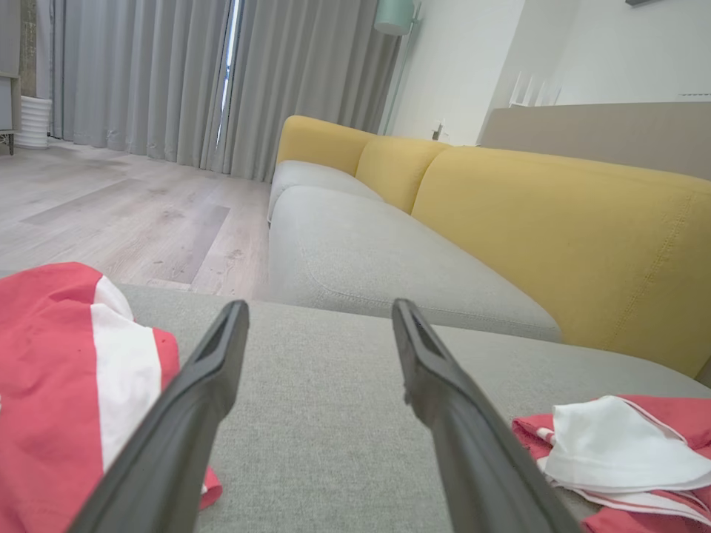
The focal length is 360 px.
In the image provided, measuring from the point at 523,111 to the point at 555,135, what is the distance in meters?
0.28

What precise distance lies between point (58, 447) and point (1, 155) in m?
2.88

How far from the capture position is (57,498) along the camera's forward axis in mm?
137

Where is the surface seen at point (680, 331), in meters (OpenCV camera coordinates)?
(0.635, 0.128, 0.744)

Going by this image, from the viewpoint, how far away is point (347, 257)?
0.72m

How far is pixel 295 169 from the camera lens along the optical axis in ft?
6.82

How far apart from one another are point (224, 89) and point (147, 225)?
7.098 feet

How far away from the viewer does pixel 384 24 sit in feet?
9.51

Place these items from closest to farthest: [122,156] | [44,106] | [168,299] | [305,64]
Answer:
[168,299], [44,106], [122,156], [305,64]

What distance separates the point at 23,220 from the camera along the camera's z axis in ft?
4.16

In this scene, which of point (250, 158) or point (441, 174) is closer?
point (441, 174)

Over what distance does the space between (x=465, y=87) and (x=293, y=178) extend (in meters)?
1.11

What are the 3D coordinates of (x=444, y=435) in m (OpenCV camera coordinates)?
(0.018, 0.033, 0.072)

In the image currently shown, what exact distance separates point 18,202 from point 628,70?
2.56 meters

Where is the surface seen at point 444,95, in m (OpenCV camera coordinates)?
(0.548, -1.064, 2.344)

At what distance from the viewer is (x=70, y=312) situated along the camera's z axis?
0.768 feet

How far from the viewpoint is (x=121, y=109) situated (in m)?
3.04

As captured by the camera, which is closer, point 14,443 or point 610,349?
point 14,443

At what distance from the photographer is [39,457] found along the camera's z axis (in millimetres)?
148

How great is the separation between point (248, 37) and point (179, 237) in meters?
2.44

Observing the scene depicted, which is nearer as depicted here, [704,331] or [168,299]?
[168,299]

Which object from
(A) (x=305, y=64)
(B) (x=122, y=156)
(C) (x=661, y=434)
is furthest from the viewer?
(A) (x=305, y=64)

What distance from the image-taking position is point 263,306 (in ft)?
1.37
